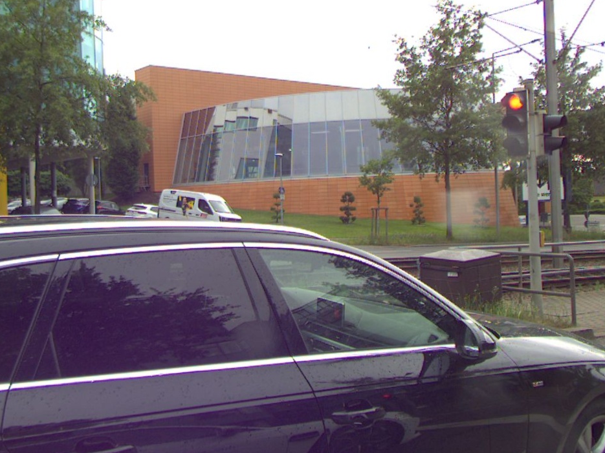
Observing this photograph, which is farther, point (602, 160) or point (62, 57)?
point (602, 160)

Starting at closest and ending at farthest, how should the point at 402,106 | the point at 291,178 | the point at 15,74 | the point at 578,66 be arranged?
the point at 15,74
the point at 402,106
the point at 578,66
the point at 291,178

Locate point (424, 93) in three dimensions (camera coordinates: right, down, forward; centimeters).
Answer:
(670, -722, 3695)

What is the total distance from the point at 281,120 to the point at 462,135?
69.0ft

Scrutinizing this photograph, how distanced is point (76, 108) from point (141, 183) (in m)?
37.2

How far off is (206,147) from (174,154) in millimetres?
5393

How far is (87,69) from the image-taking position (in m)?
23.7

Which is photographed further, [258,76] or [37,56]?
[258,76]

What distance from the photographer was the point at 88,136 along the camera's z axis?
23851mm

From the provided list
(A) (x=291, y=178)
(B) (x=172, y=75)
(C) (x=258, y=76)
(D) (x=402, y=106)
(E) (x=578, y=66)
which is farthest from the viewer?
(C) (x=258, y=76)

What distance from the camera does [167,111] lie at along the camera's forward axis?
205 feet

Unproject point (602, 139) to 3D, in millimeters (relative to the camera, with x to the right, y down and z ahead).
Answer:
(19023, -5462, 44206)

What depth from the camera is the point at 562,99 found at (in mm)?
47156

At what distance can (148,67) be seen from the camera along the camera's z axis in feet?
200

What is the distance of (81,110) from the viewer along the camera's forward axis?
75.3 feet

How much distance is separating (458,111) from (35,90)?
73.6ft

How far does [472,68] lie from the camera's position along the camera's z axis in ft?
129

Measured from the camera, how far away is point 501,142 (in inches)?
346

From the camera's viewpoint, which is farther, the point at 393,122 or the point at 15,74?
the point at 393,122

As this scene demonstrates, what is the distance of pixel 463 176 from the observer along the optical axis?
5689cm

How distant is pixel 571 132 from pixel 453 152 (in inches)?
444

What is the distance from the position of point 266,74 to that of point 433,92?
126 feet

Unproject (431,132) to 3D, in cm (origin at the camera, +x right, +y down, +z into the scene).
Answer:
(696, -498, 3641)
